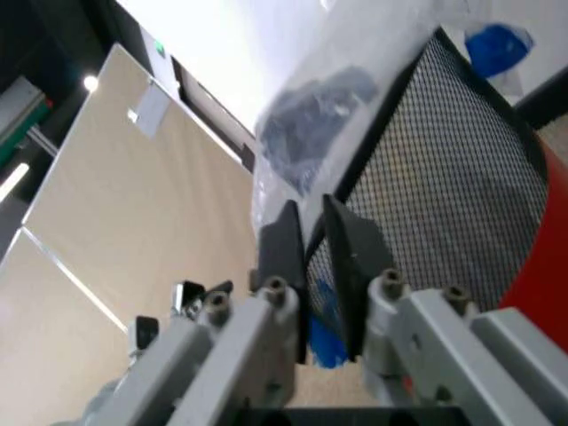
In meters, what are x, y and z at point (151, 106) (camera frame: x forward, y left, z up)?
(2.142, 0.976, 0.614)

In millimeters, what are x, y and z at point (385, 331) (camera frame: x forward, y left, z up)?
(90, -33, -27)

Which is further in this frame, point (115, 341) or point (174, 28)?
point (115, 341)

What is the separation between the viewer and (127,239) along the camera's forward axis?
204.0cm

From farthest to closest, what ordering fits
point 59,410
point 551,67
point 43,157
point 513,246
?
1. point 43,157
2. point 59,410
3. point 551,67
4. point 513,246

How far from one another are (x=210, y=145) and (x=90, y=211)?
0.911 metres

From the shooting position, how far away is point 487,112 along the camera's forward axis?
0.606 feet

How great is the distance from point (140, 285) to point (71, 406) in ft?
2.450

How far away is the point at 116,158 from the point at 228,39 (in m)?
1.612

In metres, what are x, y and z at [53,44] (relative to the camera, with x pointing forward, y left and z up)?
(3.270, 2.621, 1.470)

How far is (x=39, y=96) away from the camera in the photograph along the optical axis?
2.998 metres

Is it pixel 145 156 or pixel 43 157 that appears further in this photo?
pixel 43 157

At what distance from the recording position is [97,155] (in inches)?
80.31

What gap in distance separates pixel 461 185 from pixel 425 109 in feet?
0.134

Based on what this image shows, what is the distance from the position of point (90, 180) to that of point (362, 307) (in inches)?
93.62

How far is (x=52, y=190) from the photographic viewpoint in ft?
6.484

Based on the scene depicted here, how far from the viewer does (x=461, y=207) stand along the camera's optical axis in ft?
0.564

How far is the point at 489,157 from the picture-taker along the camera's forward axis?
0.178m

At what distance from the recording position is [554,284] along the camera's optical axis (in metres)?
0.169

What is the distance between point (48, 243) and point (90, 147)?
1.850 feet

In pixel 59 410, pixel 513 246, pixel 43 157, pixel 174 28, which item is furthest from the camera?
pixel 43 157

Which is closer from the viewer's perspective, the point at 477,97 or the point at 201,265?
the point at 477,97

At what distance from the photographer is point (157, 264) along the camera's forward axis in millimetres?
2064
